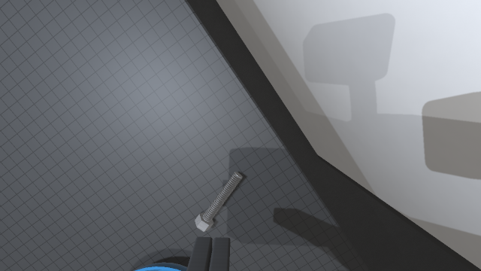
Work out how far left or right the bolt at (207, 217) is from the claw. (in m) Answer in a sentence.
The side-to-side move that centers the gripper on the bolt at (207, 217) is 0.016 m left.
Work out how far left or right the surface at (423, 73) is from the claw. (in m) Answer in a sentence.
The side-to-side move that centers the gripper on the surface at (423, 73) is 0.210 m right.
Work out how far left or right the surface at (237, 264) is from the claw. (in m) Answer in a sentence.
The side-to-side move that centers the gripper on the surface at (237, 264) is 0.015 m right.
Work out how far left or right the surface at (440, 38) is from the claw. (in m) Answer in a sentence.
The side-to-side move that centers the gripper on the surface at (440, 38) is 0.192 m right.
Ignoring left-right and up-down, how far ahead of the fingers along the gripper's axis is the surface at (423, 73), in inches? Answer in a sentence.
The surface at (423, 73) lies ahead of the gripper tips, along the gripper axis, by 4.3 in.
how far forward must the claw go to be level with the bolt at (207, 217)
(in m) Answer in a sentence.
The bolt at (207, 217) lies ahead of the gripper tips, along the gripper axis, by 0.086 m.
